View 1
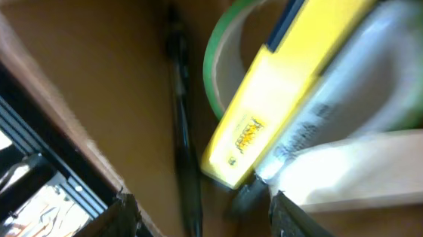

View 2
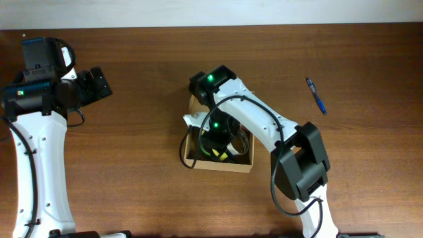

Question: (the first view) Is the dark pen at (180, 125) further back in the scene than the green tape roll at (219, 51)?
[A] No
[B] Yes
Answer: B

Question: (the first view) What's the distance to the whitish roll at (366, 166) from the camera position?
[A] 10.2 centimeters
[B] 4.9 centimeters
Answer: A

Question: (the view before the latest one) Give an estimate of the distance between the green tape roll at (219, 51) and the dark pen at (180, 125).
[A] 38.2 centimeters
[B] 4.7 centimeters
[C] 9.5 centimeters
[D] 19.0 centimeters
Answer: B

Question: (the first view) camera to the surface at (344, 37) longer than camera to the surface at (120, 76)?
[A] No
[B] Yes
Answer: A

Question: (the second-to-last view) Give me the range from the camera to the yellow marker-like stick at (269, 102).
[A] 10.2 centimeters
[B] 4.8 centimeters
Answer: A

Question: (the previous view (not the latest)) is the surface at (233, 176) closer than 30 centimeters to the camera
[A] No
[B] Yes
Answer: B

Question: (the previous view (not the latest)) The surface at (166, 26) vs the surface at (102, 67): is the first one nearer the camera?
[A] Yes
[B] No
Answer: B

